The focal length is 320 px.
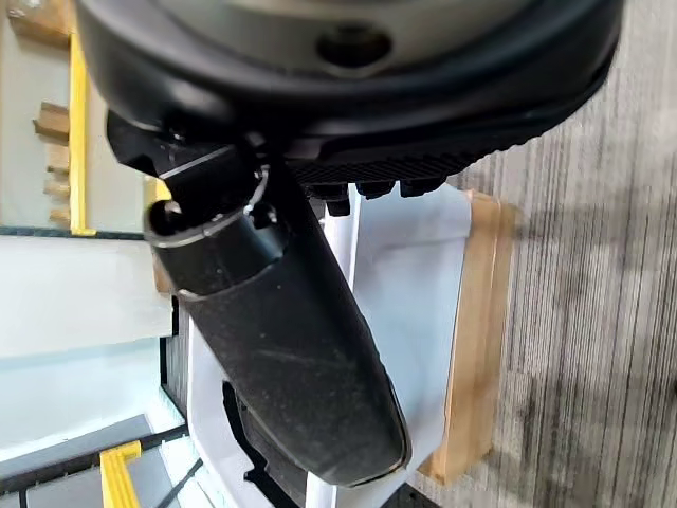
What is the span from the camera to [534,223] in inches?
23.16

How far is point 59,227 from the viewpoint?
1596 millimetres

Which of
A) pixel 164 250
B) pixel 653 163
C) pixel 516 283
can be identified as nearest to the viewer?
pixel 164 250

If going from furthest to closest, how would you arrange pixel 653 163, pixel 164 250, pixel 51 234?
pixel 51 234, pixel 653 163, pixel 164 250

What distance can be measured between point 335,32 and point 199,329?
5.8 centimetres

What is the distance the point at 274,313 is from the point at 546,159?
668 mm

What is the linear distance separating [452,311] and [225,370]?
53.1cm

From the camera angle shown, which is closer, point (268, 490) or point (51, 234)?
point (268, 490)

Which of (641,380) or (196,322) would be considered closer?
(196,322)

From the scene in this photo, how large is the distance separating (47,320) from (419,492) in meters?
1.879

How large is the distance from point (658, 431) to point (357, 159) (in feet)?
2.197

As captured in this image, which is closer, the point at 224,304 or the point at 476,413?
the point at 224,304

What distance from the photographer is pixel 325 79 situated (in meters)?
0.048

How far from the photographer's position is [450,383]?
562 millimetres

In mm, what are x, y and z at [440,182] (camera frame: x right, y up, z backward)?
(31, 25, -97)

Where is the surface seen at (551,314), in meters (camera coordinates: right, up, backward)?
(0.381, -0.091, -0.568)

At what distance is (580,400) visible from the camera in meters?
0.538

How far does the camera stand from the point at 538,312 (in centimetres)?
58.3

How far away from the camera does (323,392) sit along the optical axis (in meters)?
0.073

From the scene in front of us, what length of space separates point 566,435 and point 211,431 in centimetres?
63.8

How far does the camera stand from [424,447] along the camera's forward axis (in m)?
0.529

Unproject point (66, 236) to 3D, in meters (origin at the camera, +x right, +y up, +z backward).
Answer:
(-1.382, 0.137, -1.636)

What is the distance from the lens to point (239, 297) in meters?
0.063
